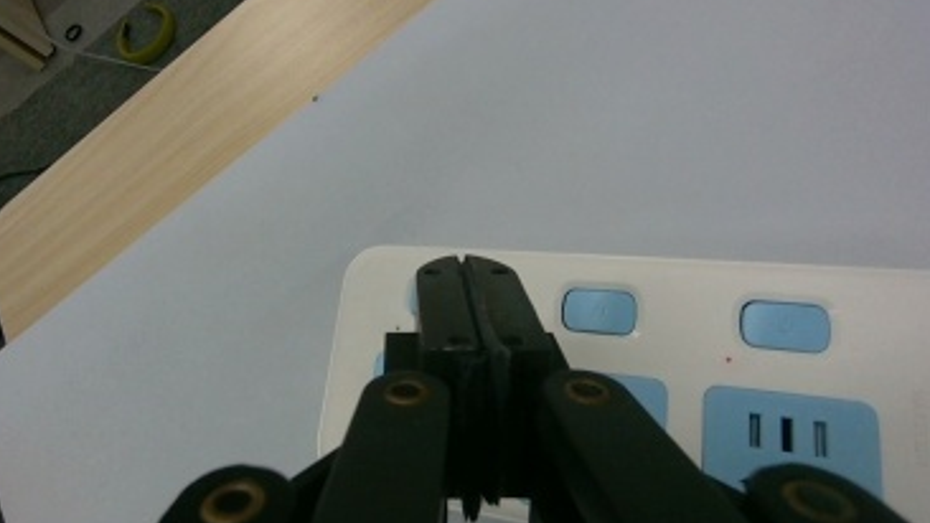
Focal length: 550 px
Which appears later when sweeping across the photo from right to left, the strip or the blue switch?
the blue switch
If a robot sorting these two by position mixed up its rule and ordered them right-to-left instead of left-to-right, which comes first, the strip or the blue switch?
the strip
